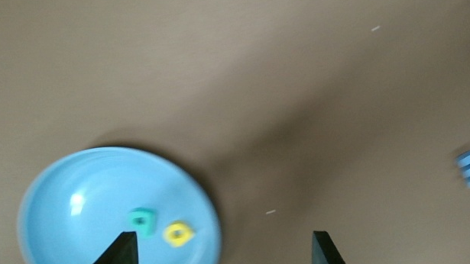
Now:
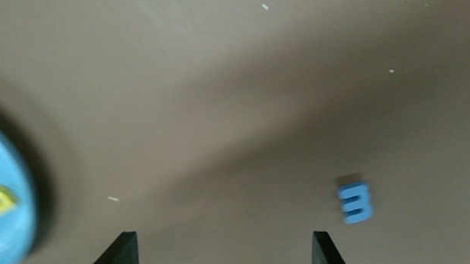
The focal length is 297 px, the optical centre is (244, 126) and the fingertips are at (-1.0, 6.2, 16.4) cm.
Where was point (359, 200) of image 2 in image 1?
out of view
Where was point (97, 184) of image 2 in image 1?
[256, 202]
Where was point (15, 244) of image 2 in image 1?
out of view
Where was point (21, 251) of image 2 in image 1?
out of view
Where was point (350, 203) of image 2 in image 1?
[469, 169]
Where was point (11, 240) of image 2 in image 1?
[198, 263]
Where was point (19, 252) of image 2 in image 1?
out of view
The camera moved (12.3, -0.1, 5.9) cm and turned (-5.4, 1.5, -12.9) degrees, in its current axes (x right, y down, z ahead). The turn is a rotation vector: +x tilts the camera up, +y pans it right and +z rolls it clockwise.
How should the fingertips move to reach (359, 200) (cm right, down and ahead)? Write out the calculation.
Same point in image 1: out of view, so can't triangulate
Depth by eye ≈ 25.9 cm
Right of the camera = (x − centre x) × depth ÷ focal length = (359 − 244) × 25.9 ÷ 297 = 10.0 cm
Down from the camera = (y − centre y) × depth ÷ focal length = (200 − 126) × 25.9 ÷ 297 = 6.5 cm
Offset = (right, down, depth) − fingertips = (10.0, 6.5, 25.9) − (-1.0, 6.2, 16.4) = (11.0, 0.3, 9.5) cm
Between the fingers? no
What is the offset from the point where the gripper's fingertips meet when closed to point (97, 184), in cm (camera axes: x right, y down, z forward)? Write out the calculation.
Same point in image 1: (256, 202)
Lens distortion: small
Without the rotation = (256, 202) rotated by (5.4, -1.5, 12.9) degrees = (234, 173)
Shift in x = 234 − 97 = 137 px
Pixels from centre = 234 − 244 = -10 px
Depth = (focal length × move right − pixels from centre × move ahead) ÷ shift = (297 × 12.3 − (-10) × 5.9) ÷ 137 = (3653.1 − (-59)) ÷ 137 = 3712.1 ÷ 137 = 27.1 cm
Right of the camera = (x − centre x) × depth ÷ focal length = (97 − 244) × 27.1 ÷ 297 = -13.4 cm
Down from the camera = (y − centre y) × depth ÷ focal length = (184 − 126) × 27.1 ÷ 297 = 5.3 cm
Offset = (right, down, depth) − fingertips = (-13.4, 5.3, 27.1) − (-1.0, 6.2, 16.4) = (-12.4, -0.9, 10.7) cm
Between the fingers? no
